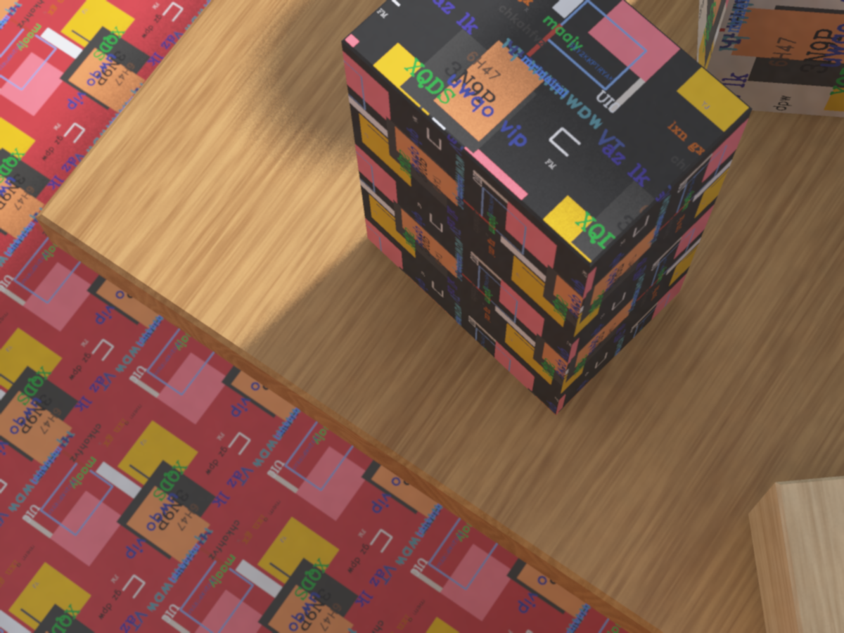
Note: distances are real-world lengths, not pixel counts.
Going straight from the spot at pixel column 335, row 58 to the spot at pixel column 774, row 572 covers 249 mm.
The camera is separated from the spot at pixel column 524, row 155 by 457 mm.
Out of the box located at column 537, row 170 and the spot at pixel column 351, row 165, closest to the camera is the box located at column 537, row 170.
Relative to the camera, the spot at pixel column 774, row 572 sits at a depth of 550 mm.
